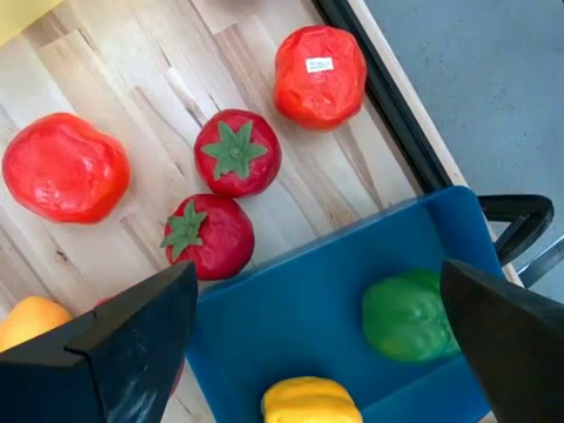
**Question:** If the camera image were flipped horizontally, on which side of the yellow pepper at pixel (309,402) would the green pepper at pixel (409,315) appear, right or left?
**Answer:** left

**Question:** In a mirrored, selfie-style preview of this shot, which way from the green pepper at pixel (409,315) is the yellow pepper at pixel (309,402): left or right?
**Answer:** right

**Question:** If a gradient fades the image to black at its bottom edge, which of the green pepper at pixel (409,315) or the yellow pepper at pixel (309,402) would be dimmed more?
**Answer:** the yellow pepper

